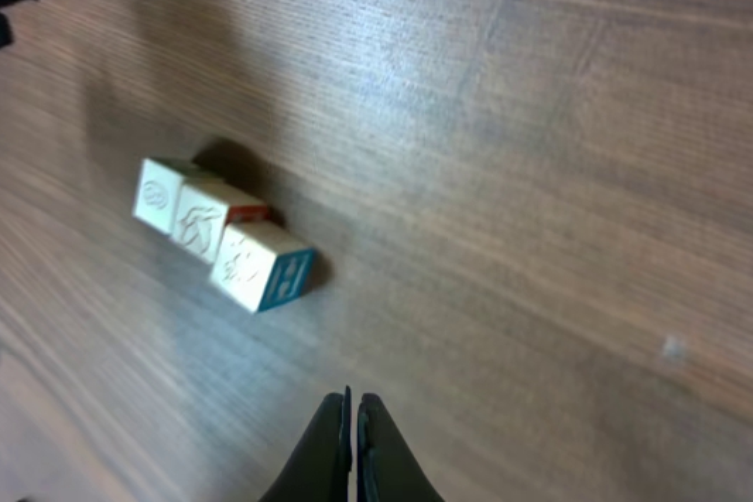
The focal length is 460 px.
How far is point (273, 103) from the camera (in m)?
0.22
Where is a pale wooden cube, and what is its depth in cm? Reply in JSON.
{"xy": [264, 260], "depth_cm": 19.3}
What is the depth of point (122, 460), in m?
0.31
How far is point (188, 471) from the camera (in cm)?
27.7
